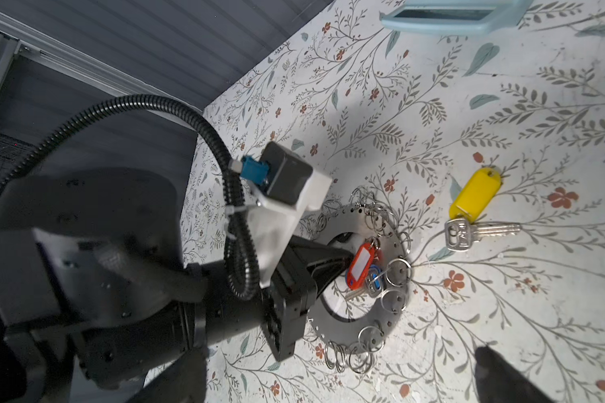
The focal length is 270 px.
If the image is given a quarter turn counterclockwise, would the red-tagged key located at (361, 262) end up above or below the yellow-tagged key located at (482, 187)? below
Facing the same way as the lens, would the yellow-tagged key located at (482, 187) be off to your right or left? right
